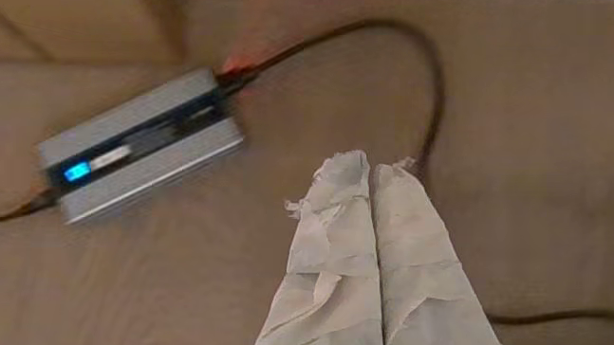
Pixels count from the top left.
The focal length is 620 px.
The small grey box at [139, 141] to the surface at [207, 213], how far? Tell me briefly.
Answer: Estimated: 11.7 cm.
What distance separates the small grey box at [139, 141] from the camera? Answer in a sentence.
Answer: That's 70.6 cm.
Tell me the distance from the camera to the surface at [81, 85]. Tell me briefly.
Answer: 77.5 cm or so.
How far is the surface at [269, 166] from where the picture was taken? Answer in a sentence.
Answer: The depth is 75.2 cm.
Depth reading at the surface at [515, 264]? Tell me briefly.
Answer: Roughly 72.8 cm from the viewpoint.
